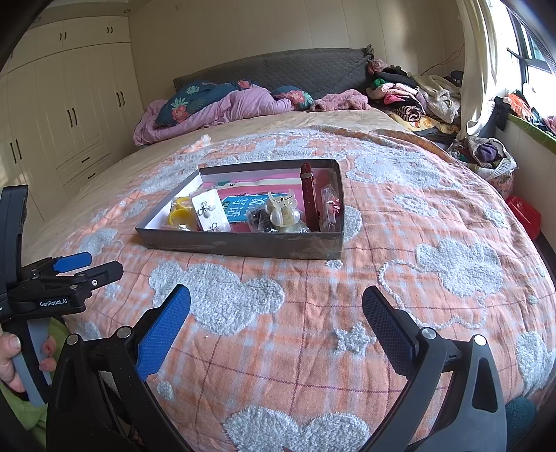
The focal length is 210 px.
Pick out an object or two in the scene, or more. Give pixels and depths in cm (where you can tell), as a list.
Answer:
- red strap (310,198): 25.7 cm
- shallow grey box (244,245): 25.0 cm
- small clear bag (330,206)
- earring card (209,211): 27.1 cm
- pearl hair clip (282,213): 24.4 cm

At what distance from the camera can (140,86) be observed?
6.583 feet

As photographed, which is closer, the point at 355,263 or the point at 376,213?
the point at 355,263

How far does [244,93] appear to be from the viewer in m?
1.356

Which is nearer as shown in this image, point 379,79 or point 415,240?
point 415,240

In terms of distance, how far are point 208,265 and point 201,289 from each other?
0.119 ft

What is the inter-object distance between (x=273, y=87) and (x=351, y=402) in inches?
87.28

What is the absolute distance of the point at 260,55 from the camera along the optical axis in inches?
65.90

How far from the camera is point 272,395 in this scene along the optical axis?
0.132 metres

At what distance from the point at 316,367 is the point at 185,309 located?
116 mm

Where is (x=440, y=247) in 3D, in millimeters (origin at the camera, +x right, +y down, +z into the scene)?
(210, 25, 214)

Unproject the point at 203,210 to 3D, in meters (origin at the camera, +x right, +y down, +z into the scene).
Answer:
(-0.096, -0.024, 0.268)

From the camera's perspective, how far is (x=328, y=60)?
151.6 cm

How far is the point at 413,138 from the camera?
1.839ft

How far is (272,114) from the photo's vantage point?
1388 millimetres

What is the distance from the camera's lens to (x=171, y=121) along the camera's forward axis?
134.4cm

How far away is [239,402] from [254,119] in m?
1.504
